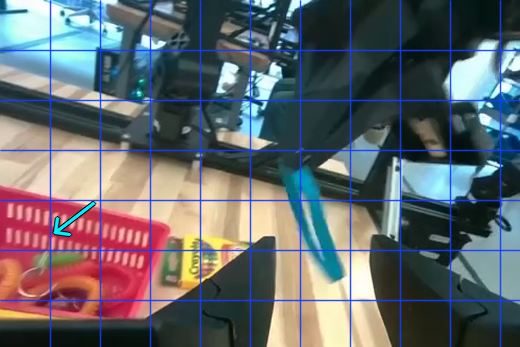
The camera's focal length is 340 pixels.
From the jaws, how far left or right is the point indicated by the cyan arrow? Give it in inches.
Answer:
left 8.9 inches
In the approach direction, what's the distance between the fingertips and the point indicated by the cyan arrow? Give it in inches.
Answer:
about 6.8 inches
